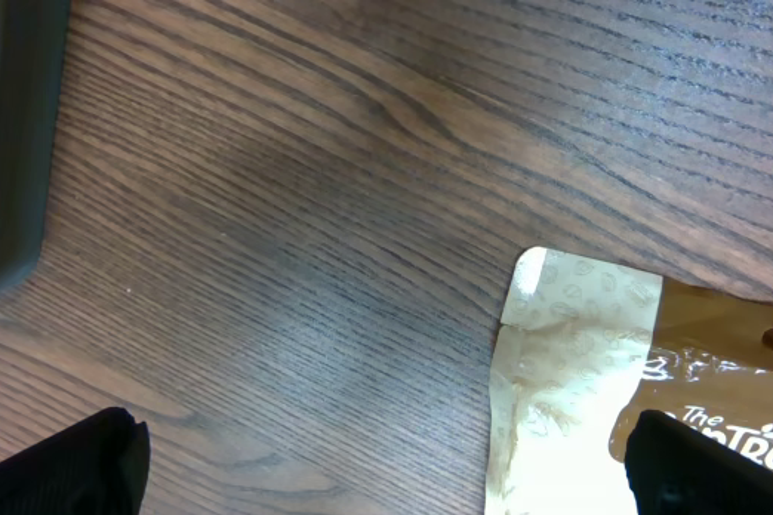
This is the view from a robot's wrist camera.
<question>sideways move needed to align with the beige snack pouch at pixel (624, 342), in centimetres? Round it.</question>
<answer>8 centimetres right.</answer>
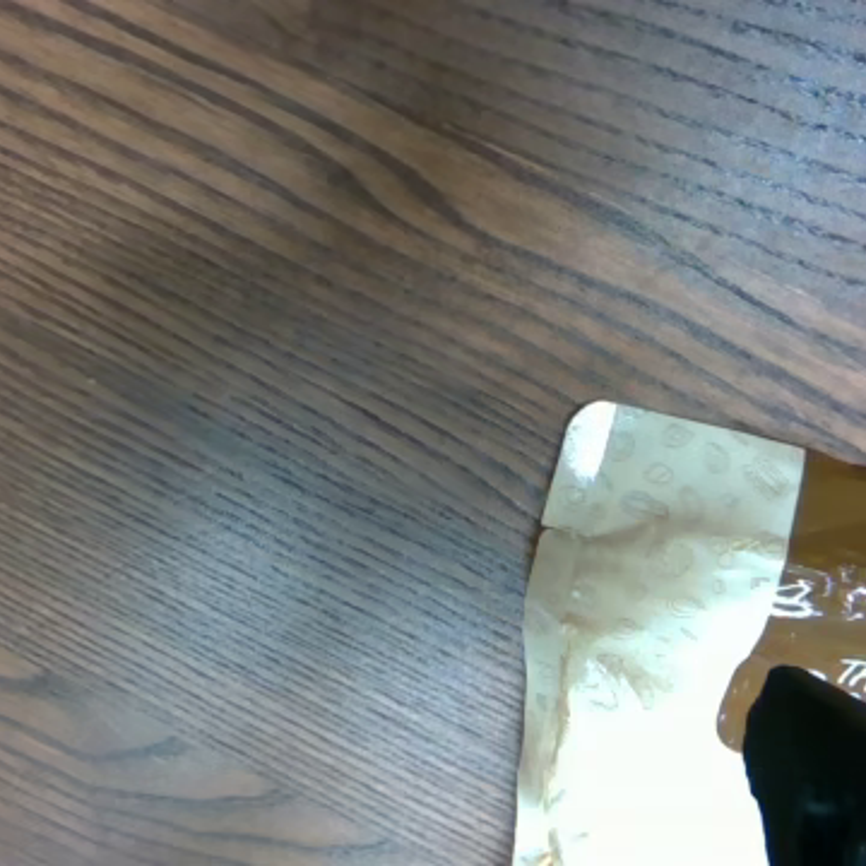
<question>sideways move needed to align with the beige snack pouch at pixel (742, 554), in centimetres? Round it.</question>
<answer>8 centimetres right.</answer>
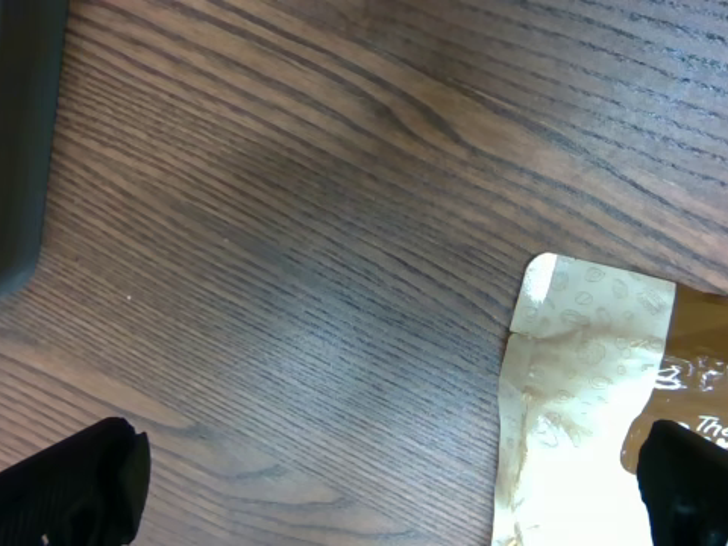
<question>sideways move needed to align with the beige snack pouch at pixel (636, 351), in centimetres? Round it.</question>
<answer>8 centimetres right.</answer>
